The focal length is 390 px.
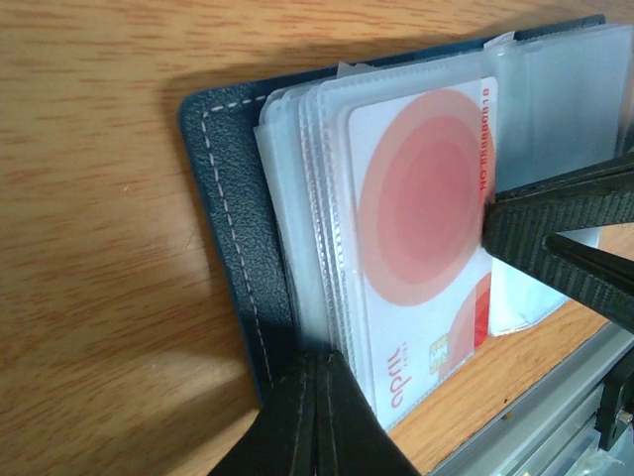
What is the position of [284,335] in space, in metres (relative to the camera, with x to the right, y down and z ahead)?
(-0.007, 0.023, 0.088)

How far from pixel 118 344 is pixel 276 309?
3.2cm

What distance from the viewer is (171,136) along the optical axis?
68 millimetres

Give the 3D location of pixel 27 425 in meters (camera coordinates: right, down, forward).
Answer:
(-0.049, 0.033, 0.066)

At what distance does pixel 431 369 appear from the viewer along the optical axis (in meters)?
0.11

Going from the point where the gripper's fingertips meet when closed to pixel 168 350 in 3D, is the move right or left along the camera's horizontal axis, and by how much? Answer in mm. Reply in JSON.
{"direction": "left", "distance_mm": 30}

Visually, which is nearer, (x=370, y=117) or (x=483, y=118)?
(x=370, y=117)

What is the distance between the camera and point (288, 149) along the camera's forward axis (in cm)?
7.3

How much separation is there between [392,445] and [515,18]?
0.12 metres

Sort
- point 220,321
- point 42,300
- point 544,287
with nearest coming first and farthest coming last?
point 42,300
point 220,321
point 544,287

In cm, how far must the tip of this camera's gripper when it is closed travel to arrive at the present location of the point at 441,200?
5.3

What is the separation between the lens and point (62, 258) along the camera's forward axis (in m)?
0.06

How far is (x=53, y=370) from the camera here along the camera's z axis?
0.217 feet

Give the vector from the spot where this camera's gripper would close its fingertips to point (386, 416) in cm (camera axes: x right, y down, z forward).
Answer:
(1.9, 1.6, 1.1)

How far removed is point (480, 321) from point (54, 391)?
0.11 meters

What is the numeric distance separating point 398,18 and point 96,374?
3.93 inches

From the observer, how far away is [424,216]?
94 millimetres

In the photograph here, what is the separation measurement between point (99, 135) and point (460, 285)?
96 mm

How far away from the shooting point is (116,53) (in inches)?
2.38

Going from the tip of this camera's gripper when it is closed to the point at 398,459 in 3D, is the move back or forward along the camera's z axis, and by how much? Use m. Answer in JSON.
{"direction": "back", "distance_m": 0.043}

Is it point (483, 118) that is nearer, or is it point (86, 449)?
point (86, 449)

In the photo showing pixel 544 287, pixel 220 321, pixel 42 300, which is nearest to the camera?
pixel 42 300

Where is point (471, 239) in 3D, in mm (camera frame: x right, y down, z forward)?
(44, 1, 109)

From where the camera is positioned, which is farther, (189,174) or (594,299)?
(594,299)

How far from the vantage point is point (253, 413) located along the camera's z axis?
9.5 cm

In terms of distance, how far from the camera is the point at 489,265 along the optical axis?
0.391 feet

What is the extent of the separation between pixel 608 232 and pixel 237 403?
0.22m
